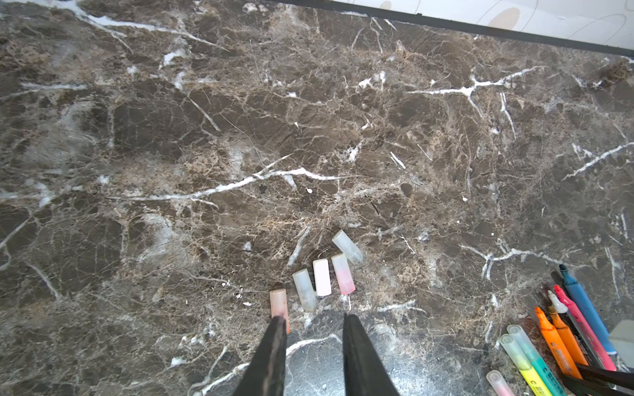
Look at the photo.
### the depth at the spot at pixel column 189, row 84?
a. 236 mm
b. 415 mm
a.

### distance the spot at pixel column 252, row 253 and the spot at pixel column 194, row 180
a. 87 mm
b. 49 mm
a.

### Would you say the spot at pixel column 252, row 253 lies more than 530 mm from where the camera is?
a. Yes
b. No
b.

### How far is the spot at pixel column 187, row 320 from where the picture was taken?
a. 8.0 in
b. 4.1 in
a.

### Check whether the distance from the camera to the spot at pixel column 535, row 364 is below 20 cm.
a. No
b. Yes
a.

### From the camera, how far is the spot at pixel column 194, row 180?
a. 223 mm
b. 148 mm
a.

